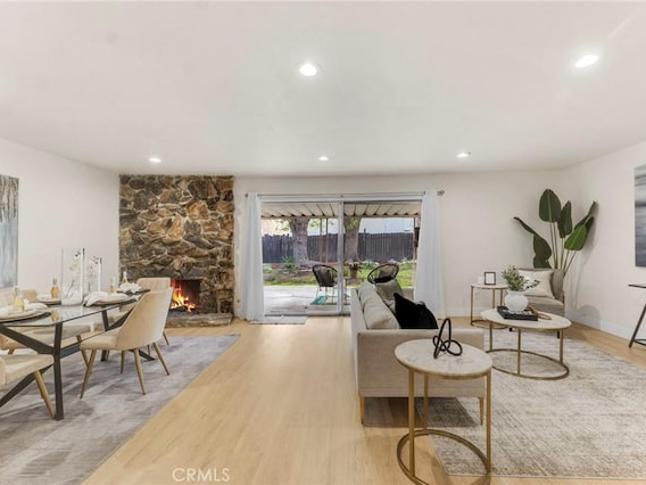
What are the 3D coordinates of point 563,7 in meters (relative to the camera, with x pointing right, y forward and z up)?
(1.22, 1.49, 1.18)

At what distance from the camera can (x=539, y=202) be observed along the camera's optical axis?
490cm

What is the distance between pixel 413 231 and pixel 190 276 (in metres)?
4.08

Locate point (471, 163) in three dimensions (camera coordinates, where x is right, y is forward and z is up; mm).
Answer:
(2260, 4551, 1198)

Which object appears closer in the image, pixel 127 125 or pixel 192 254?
pixel 127 125

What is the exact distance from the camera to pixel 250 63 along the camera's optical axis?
203 centimetres

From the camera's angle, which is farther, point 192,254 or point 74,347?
point 192,254

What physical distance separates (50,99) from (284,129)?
6.31ft

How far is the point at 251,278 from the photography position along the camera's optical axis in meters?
5.40

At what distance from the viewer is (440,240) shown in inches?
205

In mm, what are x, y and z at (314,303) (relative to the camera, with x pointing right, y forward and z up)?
(-160, 6310, -1252)

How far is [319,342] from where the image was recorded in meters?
4.11

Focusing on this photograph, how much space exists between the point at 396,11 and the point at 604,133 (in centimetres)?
328

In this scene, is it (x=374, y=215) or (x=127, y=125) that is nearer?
(x=127, y=125)

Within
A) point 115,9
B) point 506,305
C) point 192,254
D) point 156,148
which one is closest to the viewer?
point 115,9

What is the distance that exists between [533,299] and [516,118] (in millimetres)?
2585

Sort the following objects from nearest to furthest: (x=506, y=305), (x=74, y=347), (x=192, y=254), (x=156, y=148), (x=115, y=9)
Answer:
(x=115, y=9)
(x=74, y=347)
(x=506, y=305)
(x=156, y=148)
(x=192, y=254)

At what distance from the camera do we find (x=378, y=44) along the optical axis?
1.82 metres

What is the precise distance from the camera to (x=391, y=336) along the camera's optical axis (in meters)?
2.16

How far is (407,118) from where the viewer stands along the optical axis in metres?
2.90

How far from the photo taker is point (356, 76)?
217cm

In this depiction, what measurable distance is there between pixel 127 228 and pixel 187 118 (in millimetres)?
3381

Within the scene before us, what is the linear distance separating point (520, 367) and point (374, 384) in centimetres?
187
